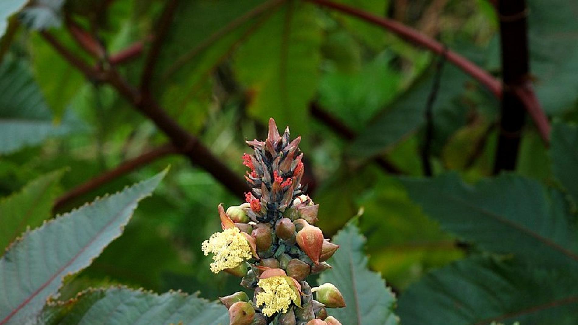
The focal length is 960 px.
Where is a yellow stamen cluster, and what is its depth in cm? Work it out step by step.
Position in the image: (227, 249)
Edges: (205, 254), (248, 243)
Span in the image = sqrt((248 - 205)^2 + (254 - 243)^2) = 44 px
True span: about 1.6 cm
Depth = focal length * true span / span in the image = 960 * 1.6 / 44 = 34.9 cm
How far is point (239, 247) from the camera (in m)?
0.344
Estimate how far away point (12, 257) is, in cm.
42.1
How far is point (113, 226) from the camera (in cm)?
41.9
